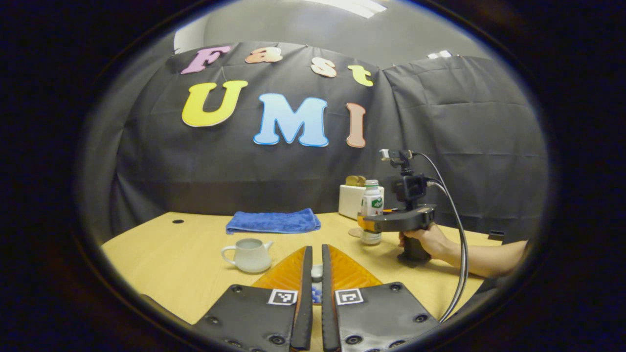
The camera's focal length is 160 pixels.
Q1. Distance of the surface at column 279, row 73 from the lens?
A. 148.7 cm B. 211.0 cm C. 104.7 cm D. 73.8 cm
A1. D

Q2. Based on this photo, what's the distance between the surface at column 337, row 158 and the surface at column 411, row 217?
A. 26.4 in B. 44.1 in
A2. A

